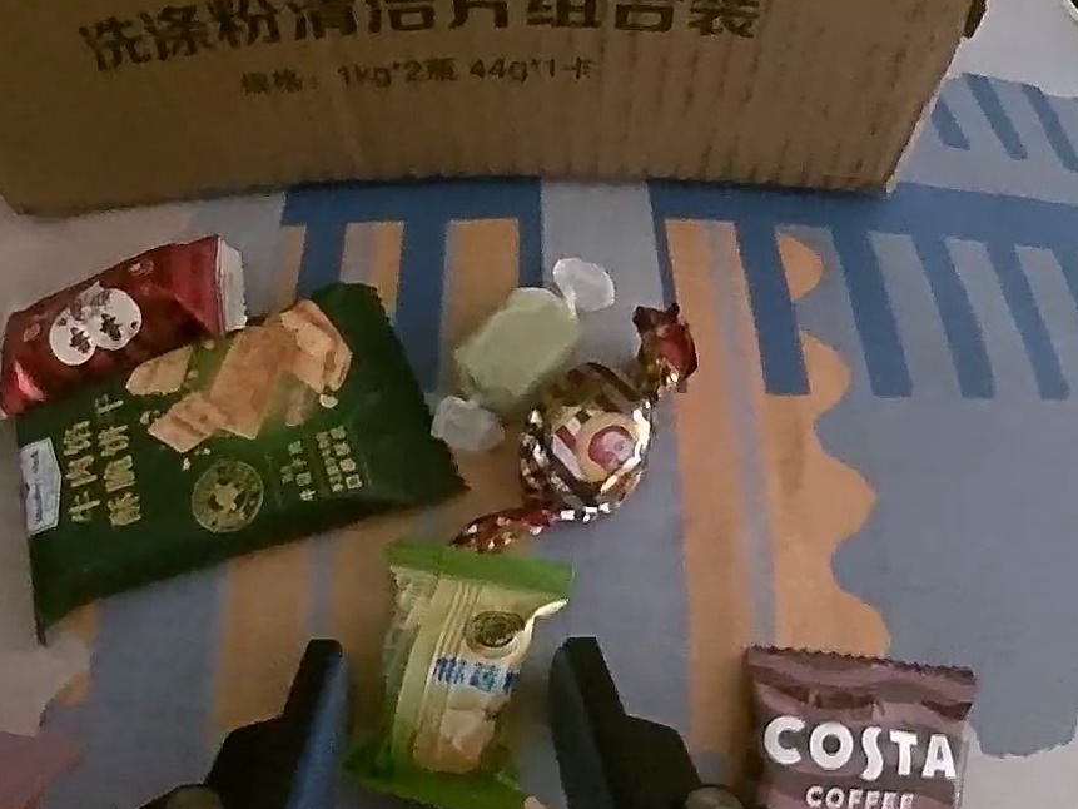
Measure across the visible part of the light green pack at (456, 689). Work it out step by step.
True size ≈ 4.1 cm
Endpoints: (437, 806), (480, 554)
Size in the image = √((480 - 437)² + (806 - 554)²) = 256 px
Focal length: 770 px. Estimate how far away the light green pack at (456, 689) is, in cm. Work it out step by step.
Distance = focal length × true size / size in the image = 770 × 4.1 / 256 = 12.3 cm
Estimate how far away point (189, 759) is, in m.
0.127
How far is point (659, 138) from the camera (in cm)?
15.2
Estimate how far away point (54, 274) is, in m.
0.179
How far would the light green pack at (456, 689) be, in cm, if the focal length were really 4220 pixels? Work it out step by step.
Distance = focal length × true size / size in the image = 4220 × 4.1 / 256 = 67.6 cm
